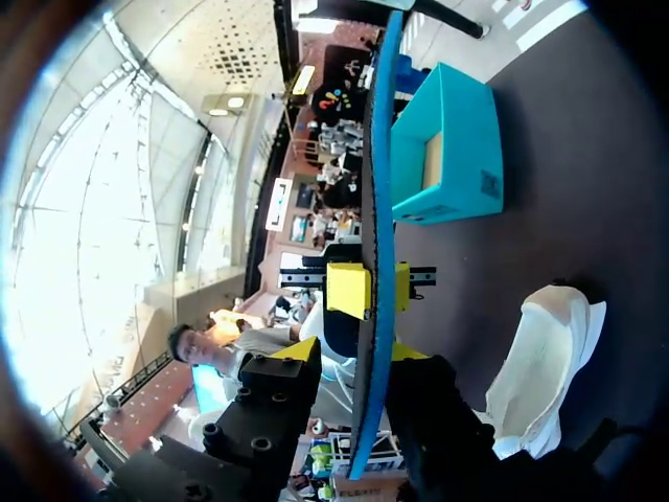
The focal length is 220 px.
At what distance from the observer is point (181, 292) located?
455.1 centimetres

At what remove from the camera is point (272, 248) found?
718.9cm

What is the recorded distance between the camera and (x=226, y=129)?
4.801m

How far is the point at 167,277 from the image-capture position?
407.7cm

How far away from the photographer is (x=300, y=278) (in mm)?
189

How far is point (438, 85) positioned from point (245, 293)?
7984 millimetres

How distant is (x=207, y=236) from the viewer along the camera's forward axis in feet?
17.911

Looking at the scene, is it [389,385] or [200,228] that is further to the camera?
[200,228]

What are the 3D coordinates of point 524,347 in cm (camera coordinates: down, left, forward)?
(9.3, -18.0, 15.9)

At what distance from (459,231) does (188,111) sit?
20.704 ft

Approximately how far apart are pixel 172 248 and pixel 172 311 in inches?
62.71

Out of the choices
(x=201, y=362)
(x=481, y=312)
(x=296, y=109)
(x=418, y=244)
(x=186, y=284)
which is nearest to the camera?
(x=481, y=312)

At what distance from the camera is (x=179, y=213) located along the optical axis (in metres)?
4.257

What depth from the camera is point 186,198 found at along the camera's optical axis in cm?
440.9

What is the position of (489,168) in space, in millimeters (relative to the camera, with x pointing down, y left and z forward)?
(-153, -242, 302)

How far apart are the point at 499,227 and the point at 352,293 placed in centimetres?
35.2

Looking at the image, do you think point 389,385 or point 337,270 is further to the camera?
point 337,270

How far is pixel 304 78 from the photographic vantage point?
4516mm

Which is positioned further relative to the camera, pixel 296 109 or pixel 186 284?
pixel 296 109

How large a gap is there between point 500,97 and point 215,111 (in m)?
6.703

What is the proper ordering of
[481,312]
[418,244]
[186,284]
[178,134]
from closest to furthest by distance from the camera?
[481,312] → [418,244] → [178,134] → [186,284]

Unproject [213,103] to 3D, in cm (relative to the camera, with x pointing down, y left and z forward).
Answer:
(-418.2, 367.2, 401.2)

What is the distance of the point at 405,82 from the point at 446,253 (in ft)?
9.472
